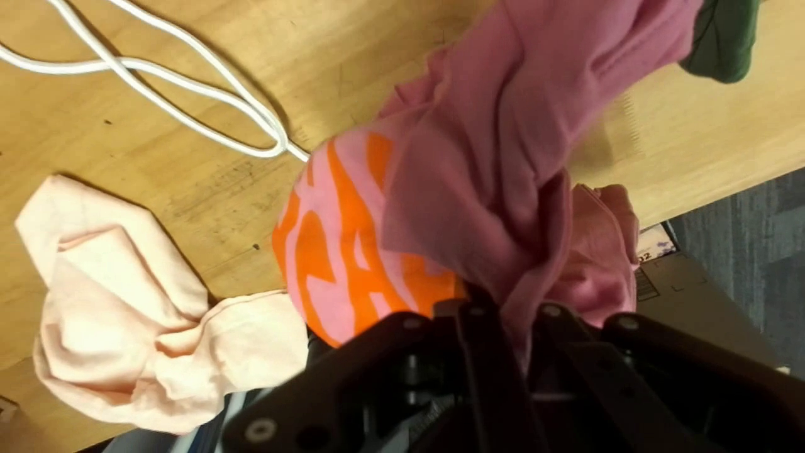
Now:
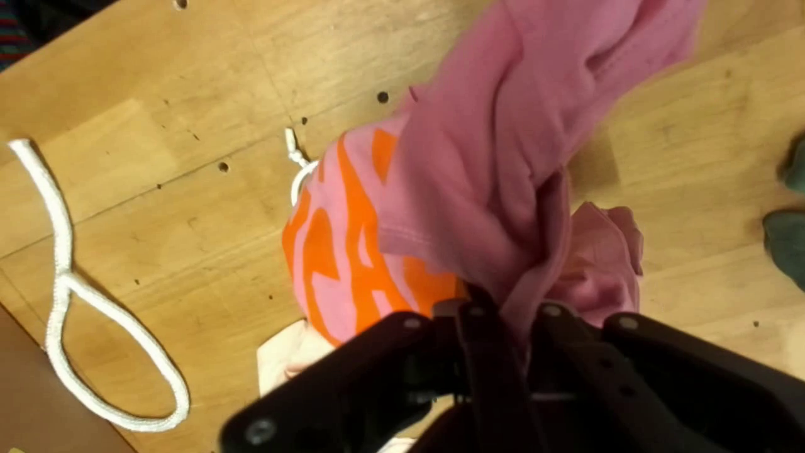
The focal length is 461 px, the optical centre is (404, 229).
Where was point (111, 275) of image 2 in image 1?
out of view
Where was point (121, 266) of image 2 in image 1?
out of view
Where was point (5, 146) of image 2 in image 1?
out of view
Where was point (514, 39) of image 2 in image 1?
moved
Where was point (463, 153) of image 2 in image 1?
moved
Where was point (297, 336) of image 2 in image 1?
[53, 200]
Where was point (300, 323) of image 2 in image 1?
[51, 182]
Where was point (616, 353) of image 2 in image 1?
on the gripper
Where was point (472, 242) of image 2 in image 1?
moved
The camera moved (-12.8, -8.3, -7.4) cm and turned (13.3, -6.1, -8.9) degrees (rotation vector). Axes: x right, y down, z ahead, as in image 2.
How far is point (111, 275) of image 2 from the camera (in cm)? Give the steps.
Match in image 1: out of view, so can't triangulate
Depth by eye ~ 48.1 cm
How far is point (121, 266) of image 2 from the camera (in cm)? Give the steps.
Match in image 1: out of view, so can't triangulate
Depth by eye ~ 47.4 cm
